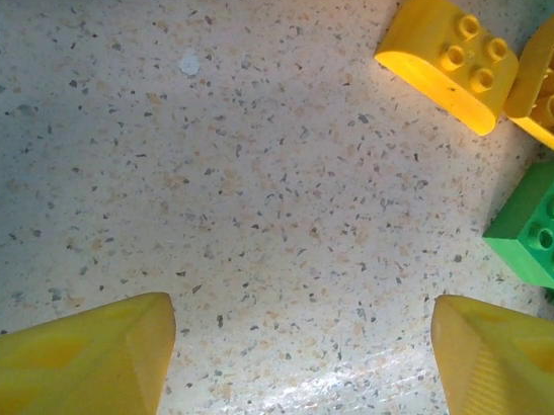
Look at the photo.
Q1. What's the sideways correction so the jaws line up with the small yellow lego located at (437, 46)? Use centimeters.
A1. Right: 5.3 cm.

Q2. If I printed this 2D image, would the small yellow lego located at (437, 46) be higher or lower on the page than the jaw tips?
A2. Higher.

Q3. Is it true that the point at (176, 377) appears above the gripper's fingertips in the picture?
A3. No.

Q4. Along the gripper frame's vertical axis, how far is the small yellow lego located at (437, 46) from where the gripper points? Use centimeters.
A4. Up: 4.6 cm.

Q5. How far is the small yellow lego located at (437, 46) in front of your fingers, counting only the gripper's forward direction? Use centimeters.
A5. Approx. 9.7 cm.

